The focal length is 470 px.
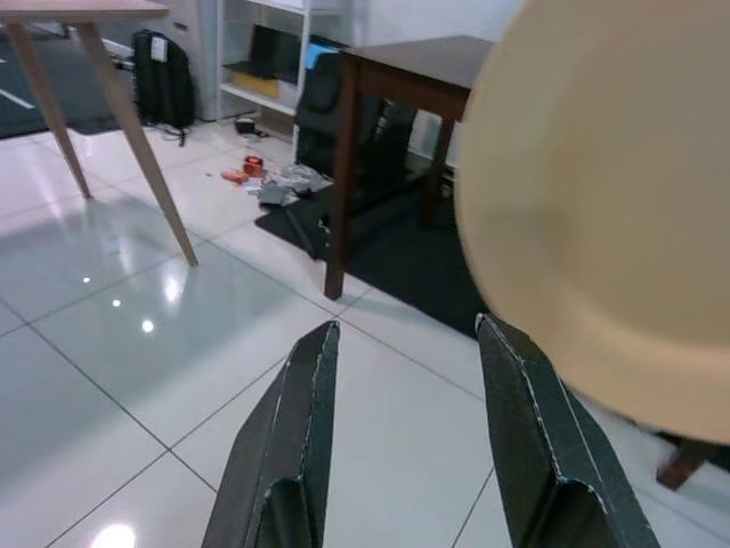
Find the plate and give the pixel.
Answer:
(616, 206)

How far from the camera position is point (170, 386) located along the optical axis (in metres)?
1.001

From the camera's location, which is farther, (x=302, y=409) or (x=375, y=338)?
(x=375, y=338)

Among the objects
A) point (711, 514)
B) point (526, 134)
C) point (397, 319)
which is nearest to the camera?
point (526, 134)

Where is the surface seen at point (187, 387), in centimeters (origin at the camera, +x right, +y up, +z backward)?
(-39.1, -24.6, -100.4)

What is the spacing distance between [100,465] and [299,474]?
3.231 feet

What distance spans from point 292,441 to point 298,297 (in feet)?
4.058

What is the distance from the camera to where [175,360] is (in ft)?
3.470

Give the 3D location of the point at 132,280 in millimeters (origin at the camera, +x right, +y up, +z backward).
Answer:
(-642, -18, -1264)

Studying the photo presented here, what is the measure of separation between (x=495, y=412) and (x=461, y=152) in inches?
5.34

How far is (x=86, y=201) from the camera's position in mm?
1553

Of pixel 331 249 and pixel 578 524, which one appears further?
pixel 331 249

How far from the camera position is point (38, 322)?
109.6 centimetres

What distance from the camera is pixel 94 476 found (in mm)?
841

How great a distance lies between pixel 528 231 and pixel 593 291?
0.039 m

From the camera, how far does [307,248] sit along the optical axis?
4.827 feet

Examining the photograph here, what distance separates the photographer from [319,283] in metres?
1.355

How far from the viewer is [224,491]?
0.071 m
